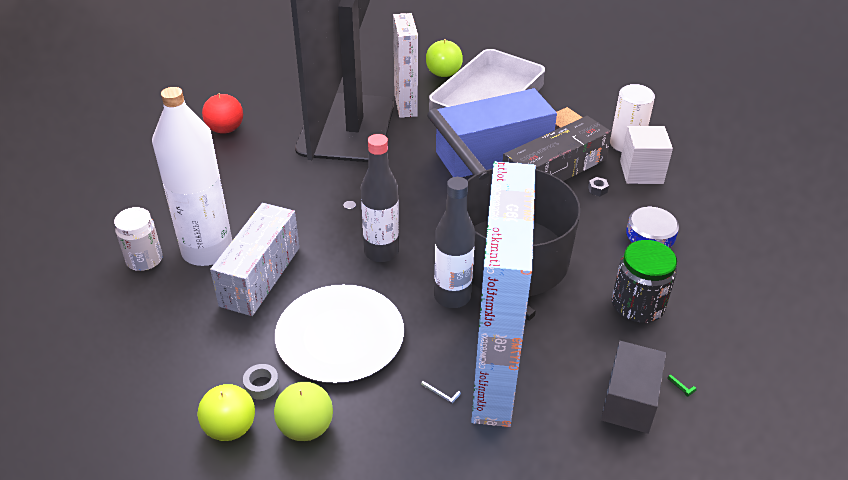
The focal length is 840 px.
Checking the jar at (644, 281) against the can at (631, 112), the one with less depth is the jar.
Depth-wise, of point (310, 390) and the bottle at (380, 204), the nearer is point (310, 390).
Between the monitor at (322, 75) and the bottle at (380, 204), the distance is 0.26 m.
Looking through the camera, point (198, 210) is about 1.32 m away.
